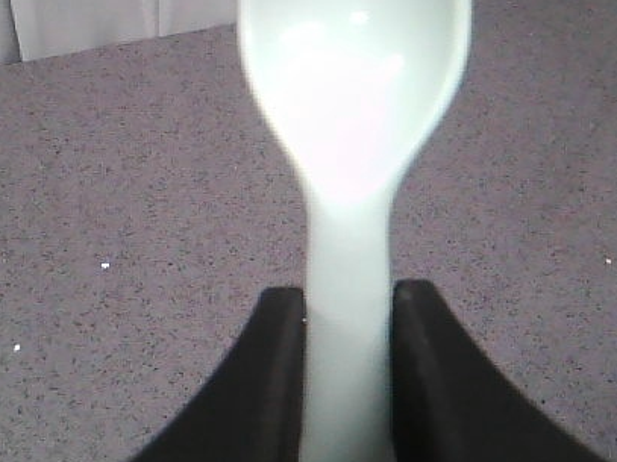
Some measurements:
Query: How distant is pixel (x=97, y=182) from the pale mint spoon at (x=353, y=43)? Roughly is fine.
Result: Around 54 cm
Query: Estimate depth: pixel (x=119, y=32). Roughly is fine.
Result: Around 76 cm
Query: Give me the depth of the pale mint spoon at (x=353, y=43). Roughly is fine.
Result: Around 15 cm
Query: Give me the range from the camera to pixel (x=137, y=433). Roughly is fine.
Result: Around 53 cm
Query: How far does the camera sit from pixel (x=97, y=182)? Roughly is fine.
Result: Around 65 cm
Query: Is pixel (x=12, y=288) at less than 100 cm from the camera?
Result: Yep
